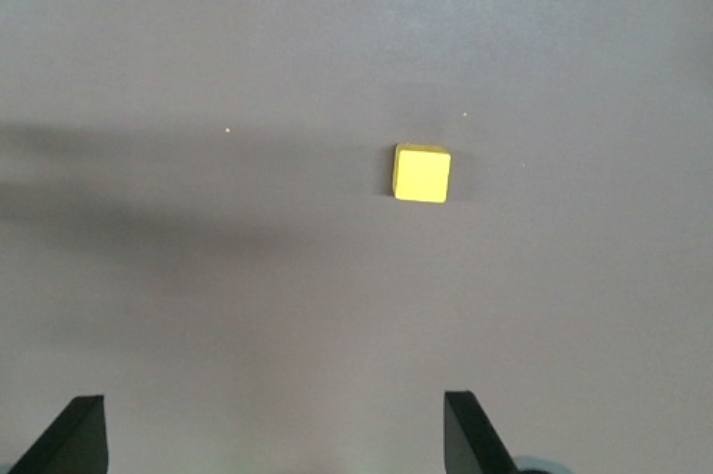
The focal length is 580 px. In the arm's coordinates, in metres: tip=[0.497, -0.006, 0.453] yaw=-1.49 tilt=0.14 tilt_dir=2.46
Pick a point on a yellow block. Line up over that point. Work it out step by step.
Yellow block: at (420, 177)
Where the gripper would land: (341, 157)
Gap right in the image ≈ 0.078 m
Gap up in the image ≈ -0.011 m
Image right, in the arm's axes = (cos(yaw), sin(yaw)) = (cos(-1.49), sin(-1.49)) = (0.081, -0.997)
Image up, in the arm's axes = (-sin(yaw), cos(yaw)) = (0.997, 0.081)
Move = gap right × image right + gap up × image up = 0.078 × (0.081, -0.997) + (-0.011) × (0.997, 0.081) = (-0.005, -0.079) m
New position = tip + move = (0.497, -0.006) + (-0.005, -0.079) = (0.492, -0.085) m
Distance to move = √((-0.005)² + (-0.079)²) = 0.079 m
Lined up to begin with (within 0.02 m)? 0.079 ≥ 0.02, so no
